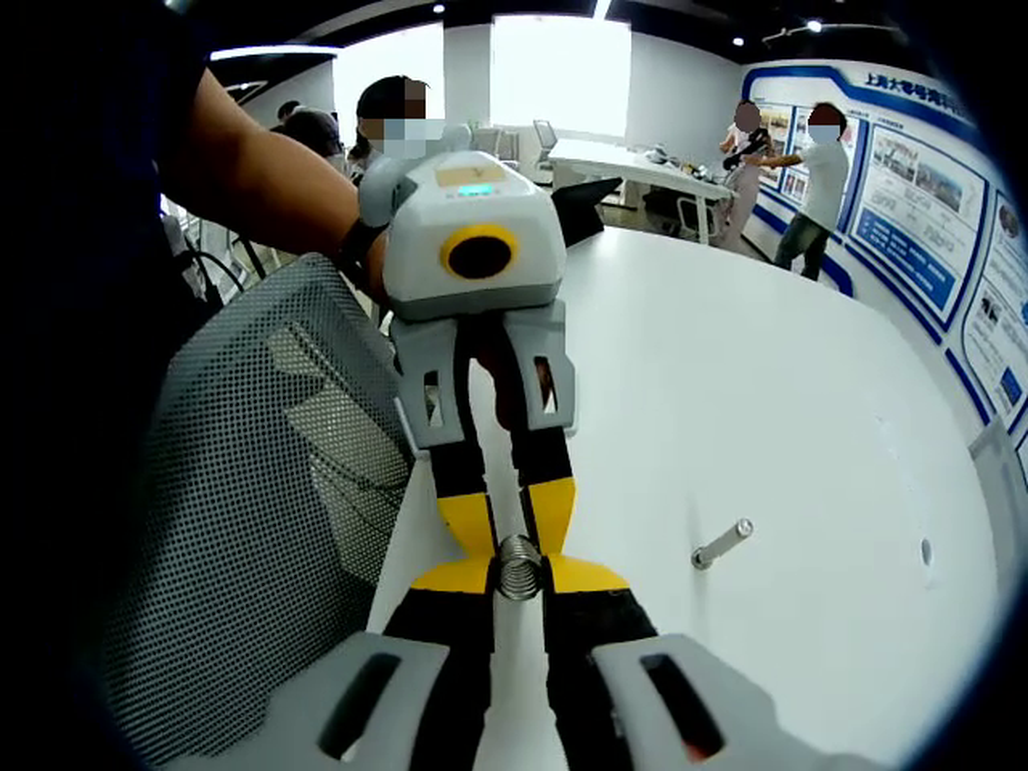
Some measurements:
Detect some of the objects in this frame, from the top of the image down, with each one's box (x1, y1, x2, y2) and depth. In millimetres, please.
- gray mesh chair: [533, 119, 557, 170], 2555 mm
- gray mesh chair: [471, 127, 501, 156], 2852 mm
- gray mesh chair: [496, 130, 520, 170], 3271 mm
- white table: [548, 140, 734, 244], 1585 mm
- silver metal bolt: [691, 519, 755, 570], 185 mm

